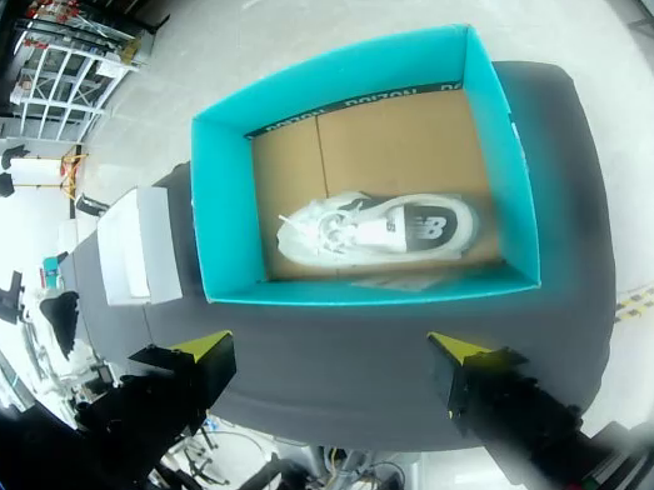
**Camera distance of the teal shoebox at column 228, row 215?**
~0.402 m.

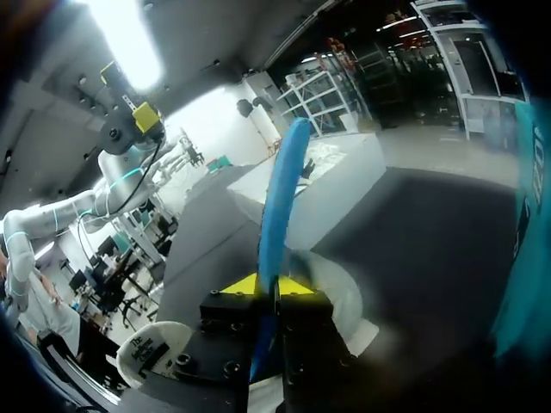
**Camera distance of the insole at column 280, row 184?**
~0.092 m.

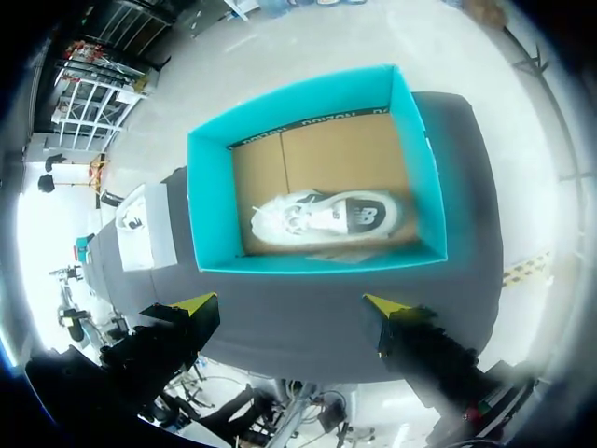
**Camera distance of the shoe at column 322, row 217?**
~0.311 m.

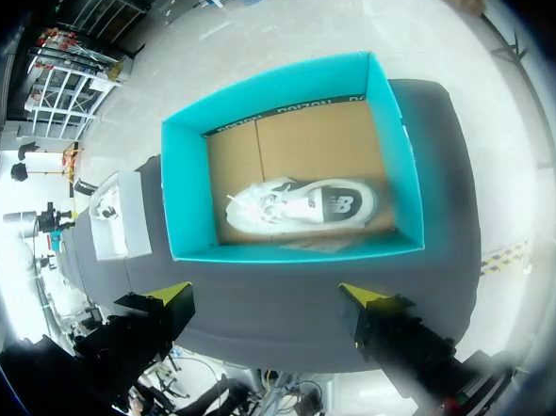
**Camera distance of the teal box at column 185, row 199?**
~0.379 m.

